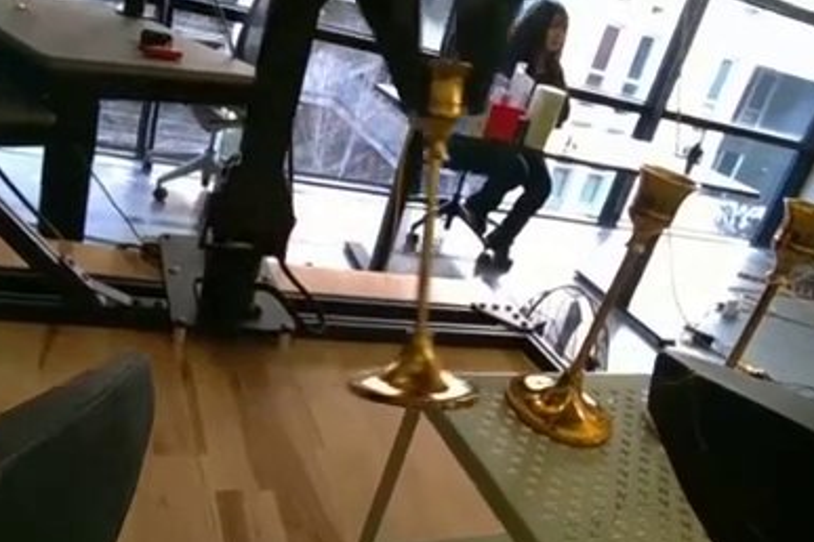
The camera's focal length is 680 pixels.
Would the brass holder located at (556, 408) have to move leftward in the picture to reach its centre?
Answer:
Yes
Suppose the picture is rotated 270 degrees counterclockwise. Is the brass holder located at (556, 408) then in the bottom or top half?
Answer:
Bottom
